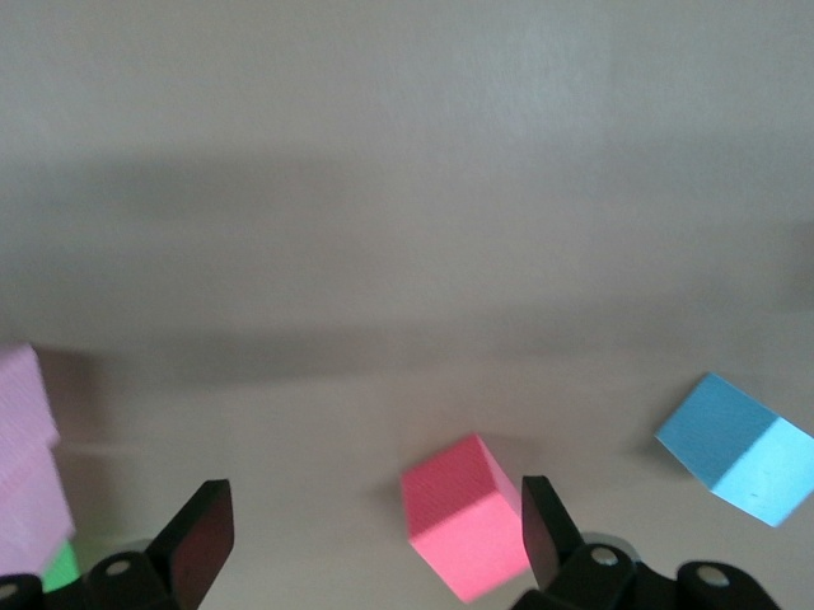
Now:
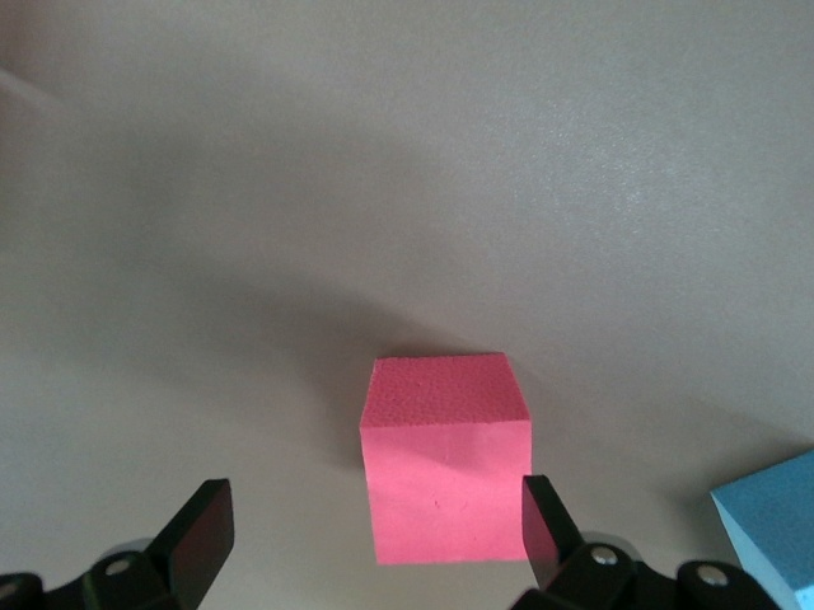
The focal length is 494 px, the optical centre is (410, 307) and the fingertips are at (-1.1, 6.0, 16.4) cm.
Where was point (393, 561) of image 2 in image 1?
[469, 597]
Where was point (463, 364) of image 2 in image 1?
[452, 456]
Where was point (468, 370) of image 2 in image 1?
[456, 460]
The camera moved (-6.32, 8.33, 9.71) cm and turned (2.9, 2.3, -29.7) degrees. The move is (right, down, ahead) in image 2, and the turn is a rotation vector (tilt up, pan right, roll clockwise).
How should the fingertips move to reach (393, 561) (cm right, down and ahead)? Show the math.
In image 1: (469, 597)
Lens distortion: small
With the camera's turn undone = (469, 597) rotated by (-2.9, -2.3, 29.7) degrees = (289, 617)
Shift in x = 289 − 393 = -104 px
Pixels from centre = 289 − 410 = -121 px
Depth = (focal length × move right − pixels from centre × move ahead) ÷ shift = (494 × (-6.32) − (-121) × 9.71) ÷ (-104) = (-3122.08 − (-1174.91)) ÷ (-104) = -1947.17 ÷ (-104) = 18.7 cm
Right of the camera = (x − centre x) × depth ÷ focal length = (393 − 410) × 18.7 ÷ 494 = -0.6 cm
Down from the camera = (y − centre y) × depth ÷ focal length = (561 − 307) × 18.7 ÷ 494 = 9.6 cm
Offset = (right, down, depth) − fingertips = (-0.6, 9.6, 18.7) − (-1.1, 6.0, 16.4) = (0.5, 3.6, 2.3) cm
Between the fingers? no
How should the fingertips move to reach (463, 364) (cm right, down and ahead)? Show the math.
In image 1: (452, 456)
Lens distortion: small
With the camera's turn undone = (452, 456) rotated by (-2.9, -2.3, 29.7) degrees = (346, 479)
Shift in x = 346 − 463 = -117 px
Pixels from centre = 346 − 410 = -64 px
Depth = (focal length × move right − pixels from centre × move ahead) ÷ shift = (494 × (-6.32) − (-64) × 9.71) ÷ (-117) = (-3122.08 − (-621.44)) ÷ (-117) = -2500.64 ÷ (-117) = 21.4 cm
Right of the camera = (x − centre x) × depth ÷ focal length = (463 − 410) × 21.4 ÷ 494 = 2.3 cm
Down from the camera = (y − centre y) × depth ÷ focal length = (364 − 307) × 21.4 ÷ 494 = 2.5 cm
Offset = (right, down, depth) − fingertips = (2.3, 2.5, 21.4) − (-1.1, 6.0, 16.4) = (3.4, -3.5, 5.0) cm
Between the fingers? no
